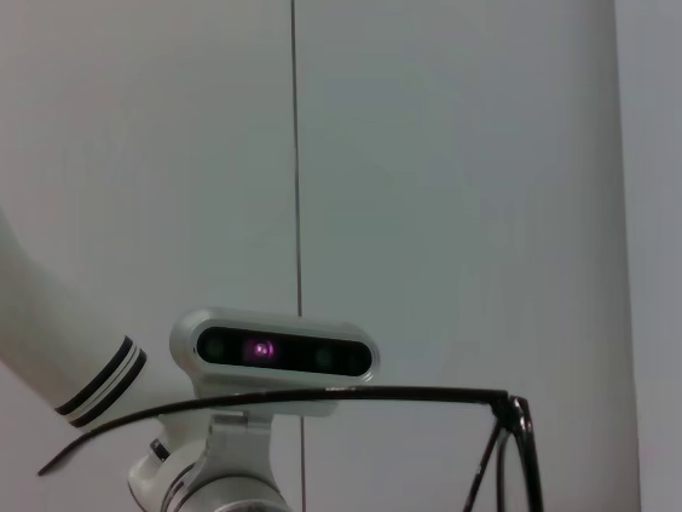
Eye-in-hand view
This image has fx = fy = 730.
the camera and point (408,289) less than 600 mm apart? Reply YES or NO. NO.
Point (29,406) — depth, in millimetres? Roughly 747 mm.
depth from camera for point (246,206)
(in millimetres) Looks like 785 mm.
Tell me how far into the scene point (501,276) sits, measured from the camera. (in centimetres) Looks like 84.6 cm.
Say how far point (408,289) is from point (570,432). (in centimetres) I get 25.9 cm.
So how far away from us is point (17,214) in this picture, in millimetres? About 742 mm.
